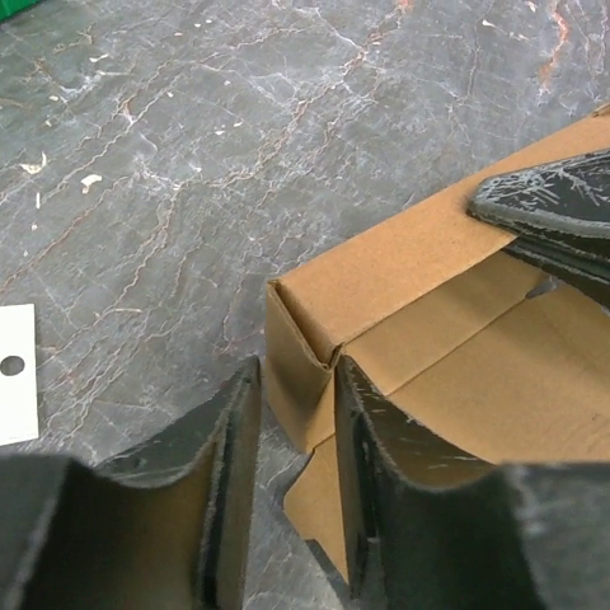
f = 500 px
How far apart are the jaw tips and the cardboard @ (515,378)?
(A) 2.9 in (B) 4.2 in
B
